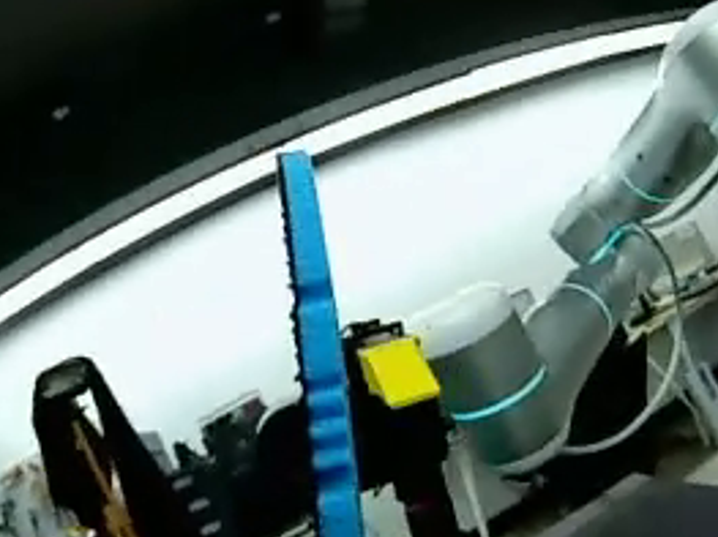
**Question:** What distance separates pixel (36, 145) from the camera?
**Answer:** about 9.7 ft

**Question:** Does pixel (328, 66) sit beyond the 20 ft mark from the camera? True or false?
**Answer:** false

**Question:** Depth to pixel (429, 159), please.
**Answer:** about 11.6 ft

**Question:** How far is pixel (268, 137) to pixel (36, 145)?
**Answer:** about 4.5 ft

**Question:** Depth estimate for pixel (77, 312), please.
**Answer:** about 10.4 ft

